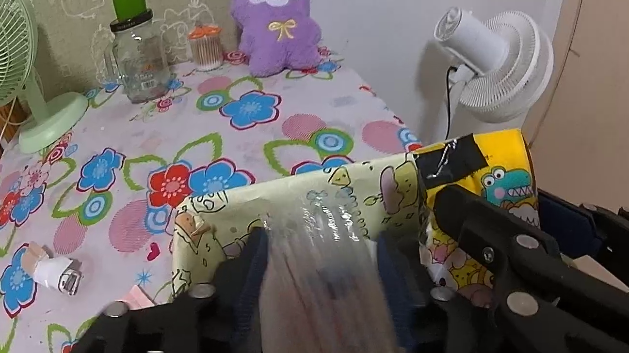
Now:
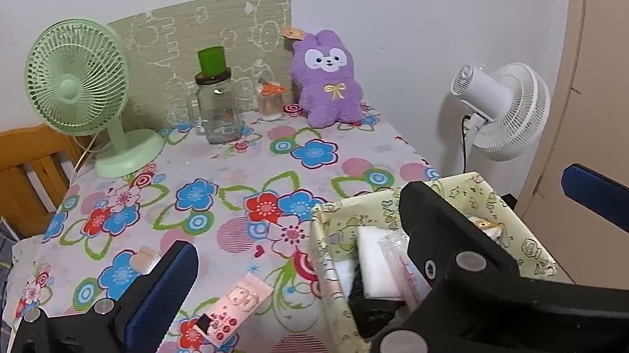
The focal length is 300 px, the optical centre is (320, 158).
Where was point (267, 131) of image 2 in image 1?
[198, 83]
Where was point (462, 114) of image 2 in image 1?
[447, 65]
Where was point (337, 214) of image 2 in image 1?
[223, 215]
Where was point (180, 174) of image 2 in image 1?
[92, 144]
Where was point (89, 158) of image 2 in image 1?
[17, 132]
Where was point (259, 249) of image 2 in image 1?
[153, 248]
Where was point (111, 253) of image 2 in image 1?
[12, 248]
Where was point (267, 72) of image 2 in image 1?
[206, 13]
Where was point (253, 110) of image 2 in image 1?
[189, 60]
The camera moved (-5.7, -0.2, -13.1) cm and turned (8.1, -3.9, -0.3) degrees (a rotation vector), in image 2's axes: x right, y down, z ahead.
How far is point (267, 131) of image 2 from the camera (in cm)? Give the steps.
In image 1: (198, 83)
Lens distortion: too large to triangulate
Depth by eye ≈ 60.8 cm
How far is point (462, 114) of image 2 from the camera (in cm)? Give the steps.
In image 1: (447, 65)
Lens distortion: too large to triangulate
Depth by eye ≈ 90.2 cm
